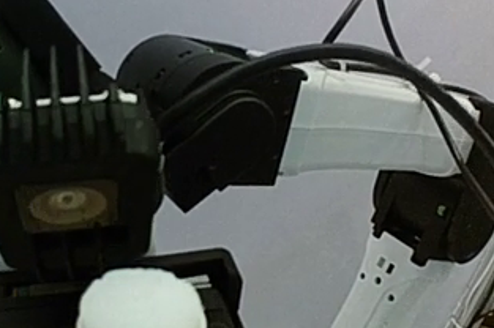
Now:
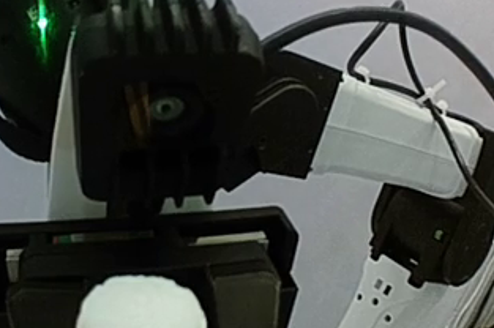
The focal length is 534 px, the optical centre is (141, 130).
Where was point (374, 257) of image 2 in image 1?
[377, 235]
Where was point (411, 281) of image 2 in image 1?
[414, 259]
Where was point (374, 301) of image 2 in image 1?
[377, 281]
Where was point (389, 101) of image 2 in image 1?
moved
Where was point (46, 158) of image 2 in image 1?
moved
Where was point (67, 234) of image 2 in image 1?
moved
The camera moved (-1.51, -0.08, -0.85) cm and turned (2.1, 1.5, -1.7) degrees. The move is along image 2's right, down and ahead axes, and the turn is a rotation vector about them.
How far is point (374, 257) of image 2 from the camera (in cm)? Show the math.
Match in image 1: (377, 235)
Lens distortion: too large to triangulate
Depth by eye ≈ 39.6 cm
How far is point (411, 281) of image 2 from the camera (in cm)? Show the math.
Match in image 1: (414, 259)
Lens distortion: too large to triangulate
Depth by eye ≈ 36.6 cm
